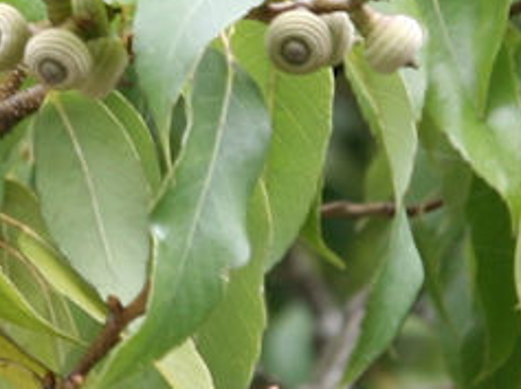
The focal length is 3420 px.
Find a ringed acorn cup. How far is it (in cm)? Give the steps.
Position in the image: (58, 58)
Opposite edges: (29, 40), (86, 75)
Apparent span = √((86 − 29)² + (75 − 40)²) = 67 px
Actual span ≈ 1.3 cm
Depth = focal length × actual span / apparent span = 3420 × 1.3 / 67 = 66.4 cm
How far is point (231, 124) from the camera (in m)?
0.668
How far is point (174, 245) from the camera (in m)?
0.651
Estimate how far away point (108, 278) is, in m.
0.686
